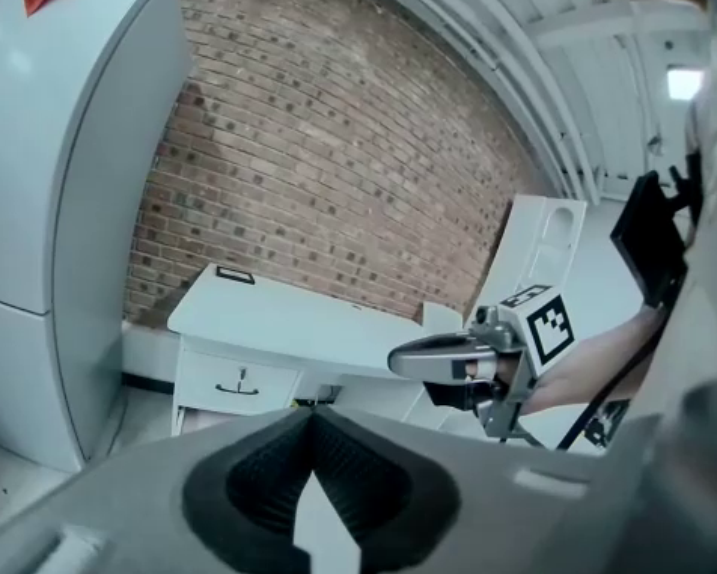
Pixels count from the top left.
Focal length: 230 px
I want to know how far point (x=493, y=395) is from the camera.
About 21.8 centimetres.

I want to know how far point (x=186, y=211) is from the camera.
About 74.6 centimetres.

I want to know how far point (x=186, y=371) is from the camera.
About 43.7 centimetres.

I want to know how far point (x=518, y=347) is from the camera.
About 19.5 centimetres.

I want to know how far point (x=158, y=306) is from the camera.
About 78.4 centimetres.

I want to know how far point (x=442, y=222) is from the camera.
About 139.0 centimetres.

